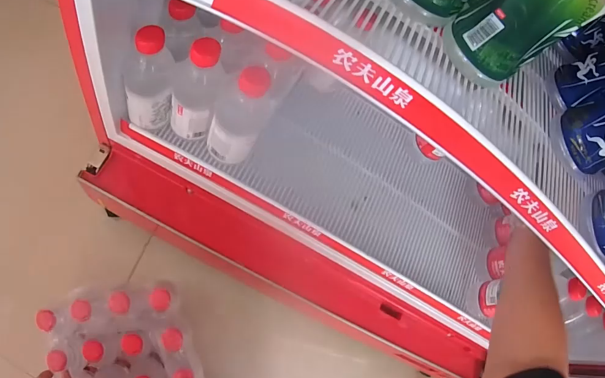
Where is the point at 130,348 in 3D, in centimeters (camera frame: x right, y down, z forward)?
(-24.5, 21.5, 45.6)

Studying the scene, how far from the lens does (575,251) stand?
0.287m

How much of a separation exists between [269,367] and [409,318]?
1.083 feet

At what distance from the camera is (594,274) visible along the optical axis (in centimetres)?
29.7

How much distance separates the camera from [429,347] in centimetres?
62.8

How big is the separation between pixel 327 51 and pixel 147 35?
0.218m

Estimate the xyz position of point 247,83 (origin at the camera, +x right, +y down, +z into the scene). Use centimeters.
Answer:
(-5.5, -11.0, 37.4)

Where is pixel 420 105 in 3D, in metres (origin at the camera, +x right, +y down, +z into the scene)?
(0.081, -0.061, 0.251)

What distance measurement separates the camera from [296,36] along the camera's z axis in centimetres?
24.2

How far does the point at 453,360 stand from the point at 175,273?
0.599 metres

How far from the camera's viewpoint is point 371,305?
62.9cm

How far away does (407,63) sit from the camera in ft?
1.545

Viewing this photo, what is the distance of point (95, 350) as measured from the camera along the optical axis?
1.445 feet

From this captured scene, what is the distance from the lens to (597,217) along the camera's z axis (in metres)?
0.285

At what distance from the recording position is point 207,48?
367 mm

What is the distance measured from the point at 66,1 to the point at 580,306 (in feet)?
2.418
